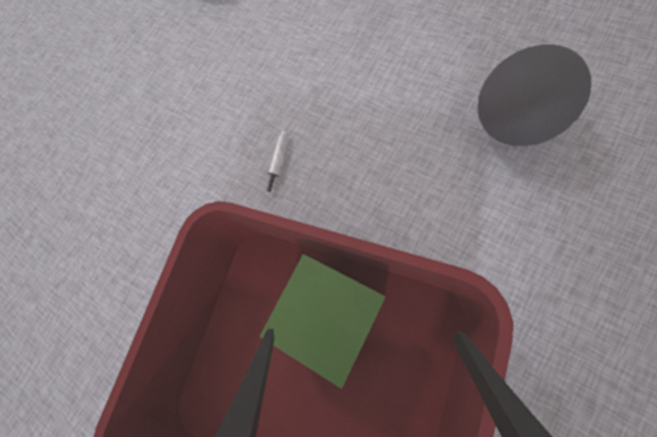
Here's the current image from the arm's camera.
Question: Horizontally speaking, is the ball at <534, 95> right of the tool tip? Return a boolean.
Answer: true

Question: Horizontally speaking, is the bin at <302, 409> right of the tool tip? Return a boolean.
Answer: false

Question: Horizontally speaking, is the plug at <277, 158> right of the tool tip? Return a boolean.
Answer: false

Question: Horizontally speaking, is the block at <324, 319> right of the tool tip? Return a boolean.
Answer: false

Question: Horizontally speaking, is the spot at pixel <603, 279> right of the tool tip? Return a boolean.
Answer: true

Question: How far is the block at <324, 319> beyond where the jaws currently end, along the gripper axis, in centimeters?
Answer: 3.3cm

